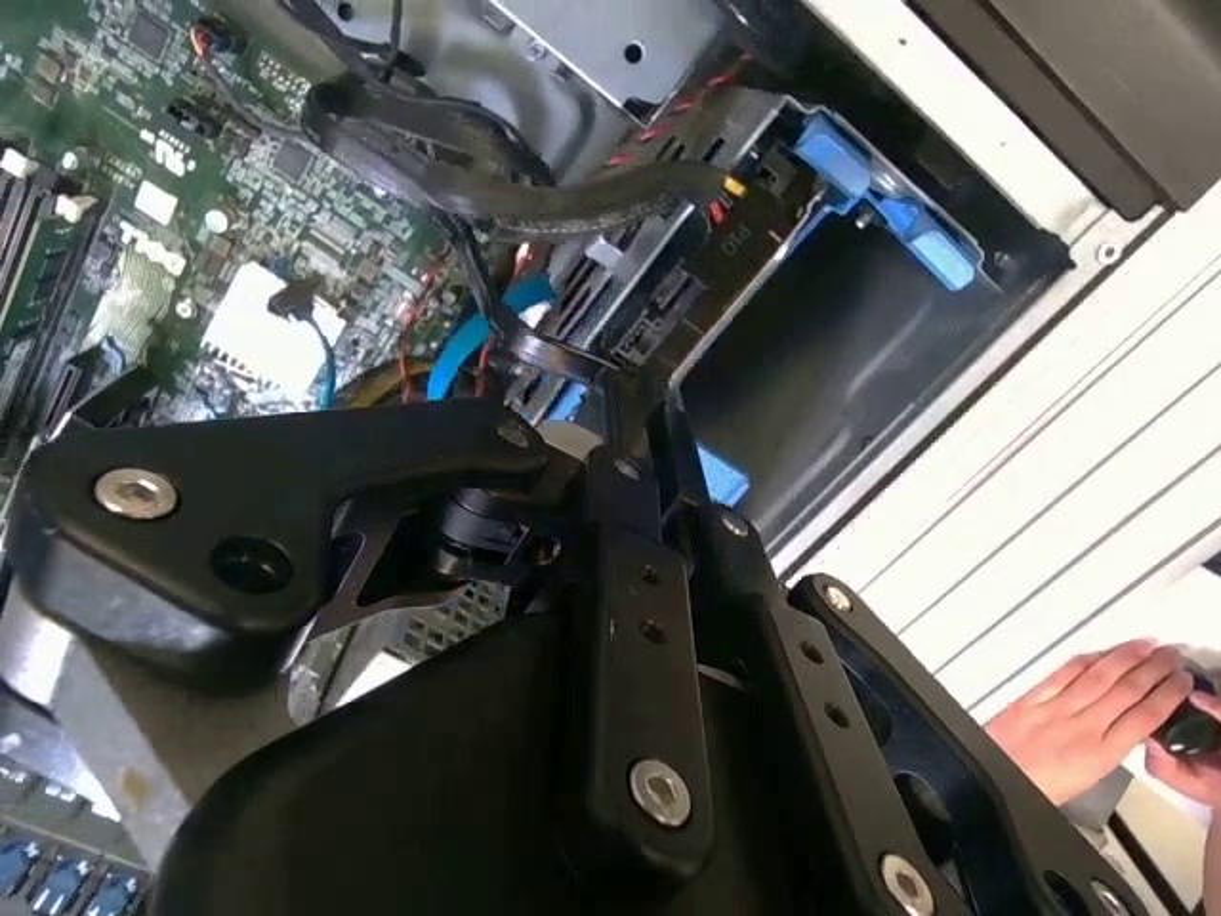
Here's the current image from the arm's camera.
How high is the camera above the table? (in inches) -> 12.4 inches
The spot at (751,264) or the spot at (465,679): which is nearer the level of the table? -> the spot at (751,264)
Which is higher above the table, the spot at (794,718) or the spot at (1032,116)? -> the spot at (794,718)
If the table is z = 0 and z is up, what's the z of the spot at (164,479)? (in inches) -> 9.9 inches
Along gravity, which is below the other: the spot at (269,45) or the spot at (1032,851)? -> the spot at (269,45)
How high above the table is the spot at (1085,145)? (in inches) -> 6.3 inches
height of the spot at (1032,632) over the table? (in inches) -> 0.0 inches
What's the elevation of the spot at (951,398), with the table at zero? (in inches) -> 6.3 inches
